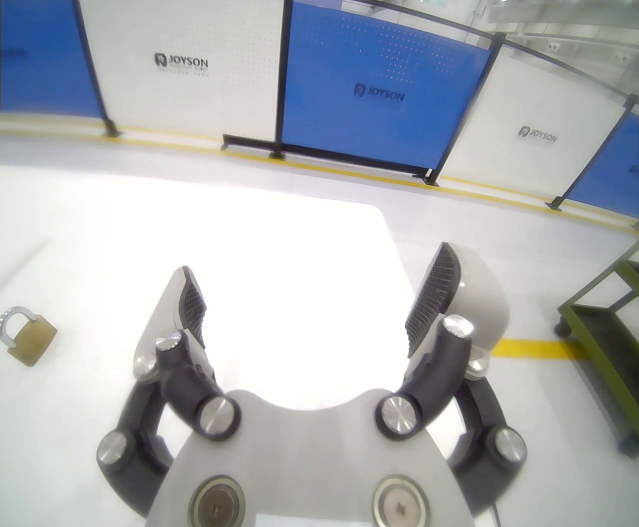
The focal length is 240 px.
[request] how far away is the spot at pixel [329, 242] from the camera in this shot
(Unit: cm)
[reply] Roughly 43.3 cm from the viewpoint.
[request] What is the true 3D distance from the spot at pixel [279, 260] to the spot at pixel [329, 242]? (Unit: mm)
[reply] approx 99 mm
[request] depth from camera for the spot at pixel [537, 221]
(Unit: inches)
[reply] Estimated at 80.8 in.
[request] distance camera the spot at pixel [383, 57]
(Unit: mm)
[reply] Somewhere near 1595 mm.
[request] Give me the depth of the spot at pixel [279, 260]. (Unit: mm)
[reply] The spot at pixel [279, 260] sits about 386 mm away.
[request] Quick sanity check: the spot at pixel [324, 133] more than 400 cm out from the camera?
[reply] No.
